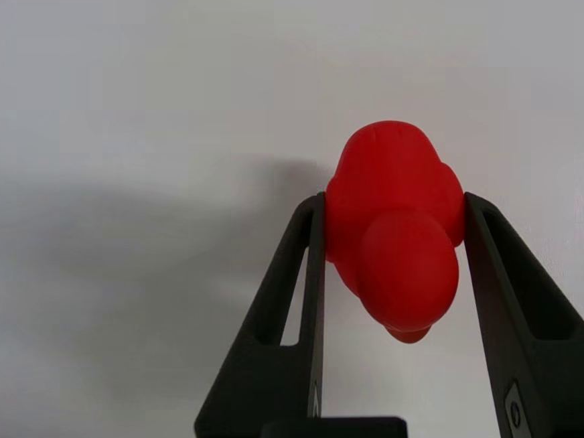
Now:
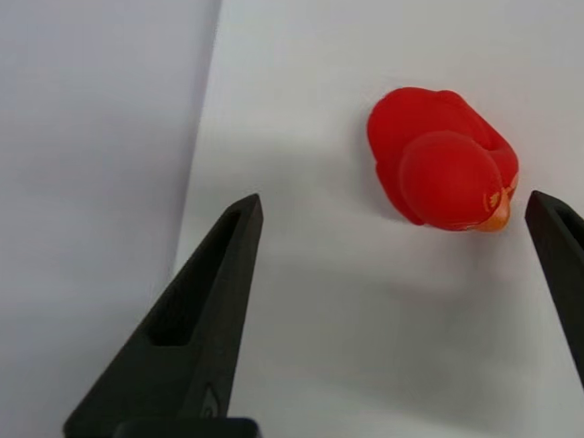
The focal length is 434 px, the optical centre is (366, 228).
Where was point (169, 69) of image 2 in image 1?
out of view
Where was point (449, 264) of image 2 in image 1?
out of view
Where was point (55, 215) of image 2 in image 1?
out of view
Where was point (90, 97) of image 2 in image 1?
out of view
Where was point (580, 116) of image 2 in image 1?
out of view
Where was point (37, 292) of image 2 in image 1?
out of view
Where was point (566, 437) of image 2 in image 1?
out of view
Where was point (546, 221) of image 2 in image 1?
on the gripper
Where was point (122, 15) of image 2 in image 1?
out of view
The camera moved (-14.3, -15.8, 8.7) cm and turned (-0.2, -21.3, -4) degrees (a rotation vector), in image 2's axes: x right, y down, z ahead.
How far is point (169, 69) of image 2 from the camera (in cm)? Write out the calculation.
In image 1: out of view, so can't triangulate
Estimated depth: about 18.8 cm
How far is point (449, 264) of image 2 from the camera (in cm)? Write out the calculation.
In image 1: out of view, so can't triangulate
Estimated depth: about 15.7 cm
